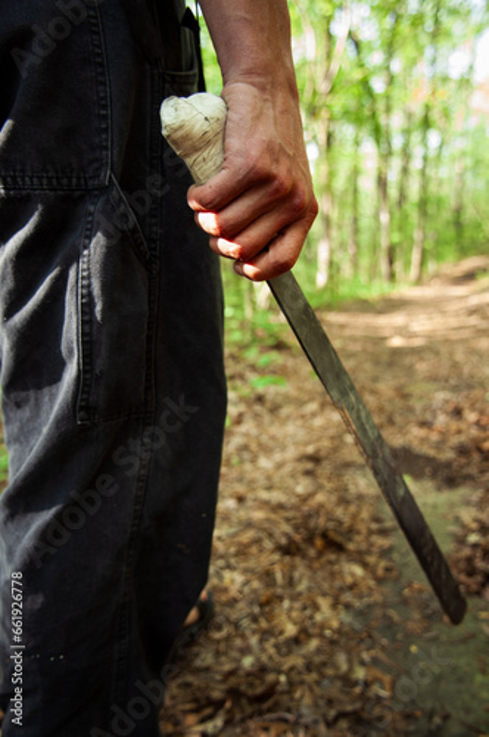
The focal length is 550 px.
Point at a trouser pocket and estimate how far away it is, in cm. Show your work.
Position in the image: (114, 314)
Edges: (114, 182), (114, 417)
Span in pixels = 417 - 182 = 235 px
True span ≈ 18.3 cm
Depth = focal length * true span / span in pixels = 550 * 18.3 / 235 = 42.8 cm
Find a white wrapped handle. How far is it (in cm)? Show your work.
Position in the image: (196, 131)
Edges: (187, 98), (208, 179)
Span in pixels = sqrt((208 - 187)^2 + (179 - 98)^2) = 84 px
True span ≈ 5.8 cm
Depth = focal length * true span / span in pixels = 550 * 5.8 / 84 = 38.0 cm
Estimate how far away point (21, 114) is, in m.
0.385
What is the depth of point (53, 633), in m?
0.444
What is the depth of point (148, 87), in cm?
43.3
